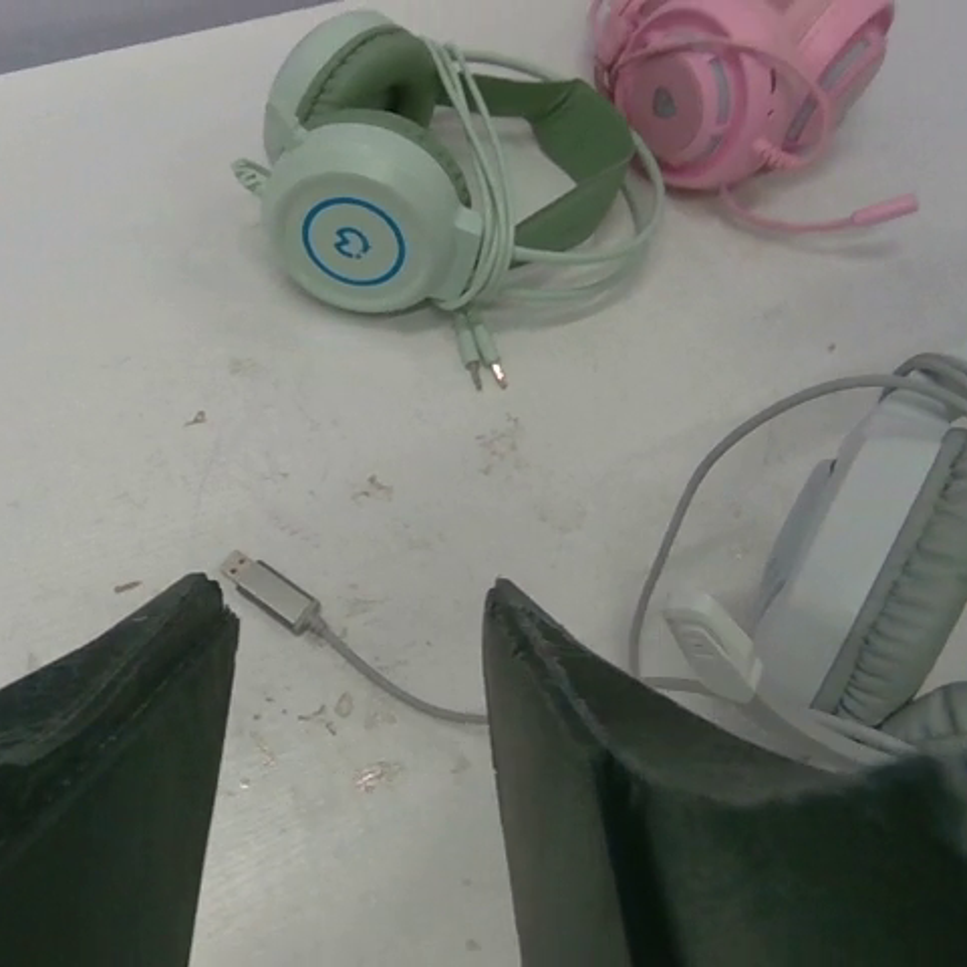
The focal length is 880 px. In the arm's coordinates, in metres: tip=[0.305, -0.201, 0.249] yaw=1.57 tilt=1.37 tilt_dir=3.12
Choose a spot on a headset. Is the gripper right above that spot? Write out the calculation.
Headset: pixel (393, 232)
Where the gripper would land: (334, 803)
Error right in the picture ≈ 0.020 m
Error up in the picture ≈ 0.248 m
Picture right, in the arm's axes = (cos(yaw), sin(yaw)) = (cos(1.57), sin(1.57)) = (0.001, 1.000)
Picture up, in the arm's axes = (-sin(yaw), cos(yaw)) = (-1.000, 0.001)
Move = error right × picture right + error up × picture up = 0.020 × (0.001, 1.000) + 0.248 × (-1.000, 0.001) = (-0.248, 0.020) m
Target = tip + move = (0.305, -0.201) + (-0.248, 0.020) = (0.057, -0.181) m
Length of the move = √((-0.248)² + 0.020²) = 0.249 m
Lined up (within 0.02 m)? 0.249 ≥ 0.02, so no
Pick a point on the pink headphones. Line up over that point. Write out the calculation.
Pink headphones: pixel (708, 65)
Where the gripper would land: (334, 803)
Error right in the picture ≈ 0.183 m
Error up in the picture ≈ 0.356 m
Picture right, in the arm's axes = (cos(yaw), sin(yaw)) = (cos(1.57), sin(1.57)) = (0.001, 1.000)
Picture up, in the arm's axes = (-sin(yaw), cos(yaw)) = (-1.000, 0.001)
Move = error right × picture right + error up × picture up = 0.183 × (0.001, 1.000) + 0.356 × (-1.000, 0.001) = (-0.356, 0.183) m
Target = tip + move = (0.305, -0.201) + (-0.356, 0.183) = (-0.051, -0.018) m
Length of the move = √((-0.356)² + 0.183²) = 0.400 m
Lined up before moving (within 0.02 m)? 0.400 ≥ 0.02, so no
